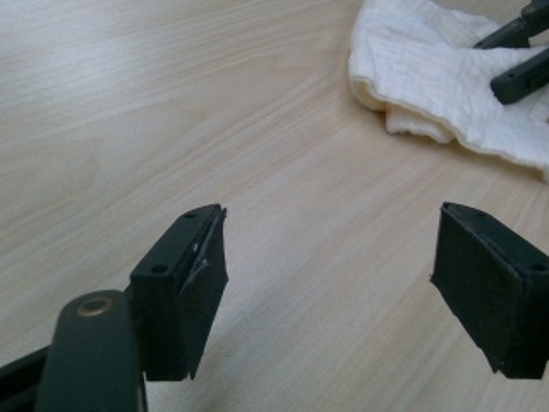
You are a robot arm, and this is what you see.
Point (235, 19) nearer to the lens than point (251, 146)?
No
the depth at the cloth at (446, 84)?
About 0.219 meters from the camera.
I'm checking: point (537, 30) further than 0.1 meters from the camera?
Yes
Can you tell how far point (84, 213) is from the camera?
Maybe 0.156 meters.
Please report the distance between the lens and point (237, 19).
0.255 meters or so.
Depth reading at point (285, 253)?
Approximately 0.161 meters.
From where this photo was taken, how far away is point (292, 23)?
About 0.265 meters.
